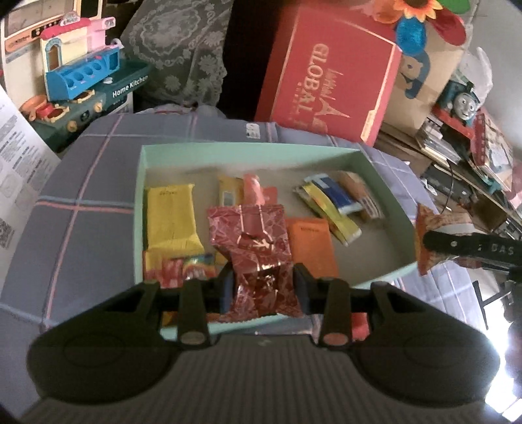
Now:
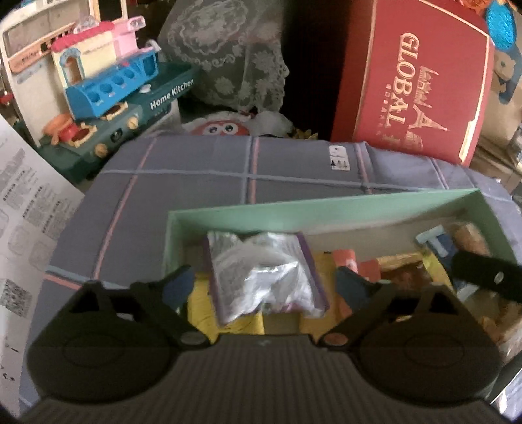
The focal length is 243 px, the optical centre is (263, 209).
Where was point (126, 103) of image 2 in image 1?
[93, 91]
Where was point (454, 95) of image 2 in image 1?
[356, 90]
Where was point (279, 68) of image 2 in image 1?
[218, 70]
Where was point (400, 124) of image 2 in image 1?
[308, 112]
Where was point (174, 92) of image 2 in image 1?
[131, 85]
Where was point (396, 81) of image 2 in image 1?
[306, 79]
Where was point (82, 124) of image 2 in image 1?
[56, 105]
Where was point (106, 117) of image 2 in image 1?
[77, 101]
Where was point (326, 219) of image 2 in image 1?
[236, 157]
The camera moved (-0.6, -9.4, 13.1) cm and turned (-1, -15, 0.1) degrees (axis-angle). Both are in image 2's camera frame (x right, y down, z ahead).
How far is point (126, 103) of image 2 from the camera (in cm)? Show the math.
Same point in image 1: (93, 91)
Lens distortion: too large to triangulate
Depth: about 49.8 cm
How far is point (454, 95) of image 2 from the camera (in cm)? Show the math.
Same point in image 1: (356, 90)
Lens distortion: too large to triangulate
Depth: about 33.1 cm
